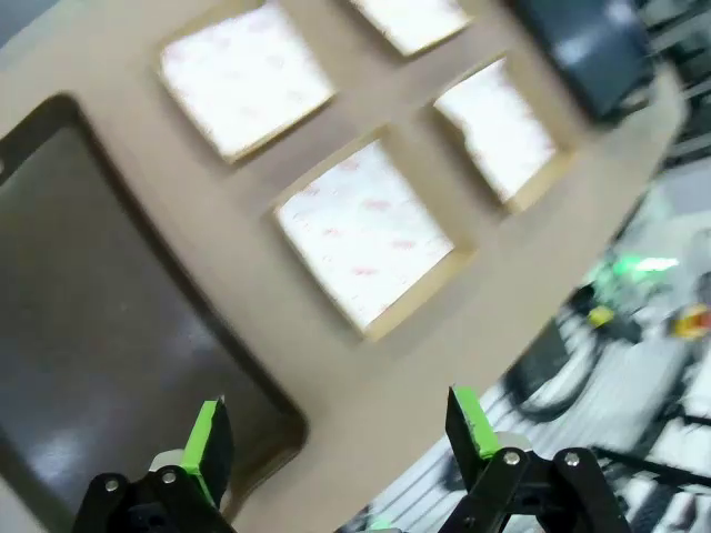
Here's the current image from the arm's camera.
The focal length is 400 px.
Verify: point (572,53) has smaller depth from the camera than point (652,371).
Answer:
yes
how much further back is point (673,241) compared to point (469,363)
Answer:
0.176 meters
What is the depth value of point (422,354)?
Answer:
0.376 meters
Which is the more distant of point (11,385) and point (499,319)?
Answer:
point (499,319)
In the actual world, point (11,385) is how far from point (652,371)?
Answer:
1.052 meters
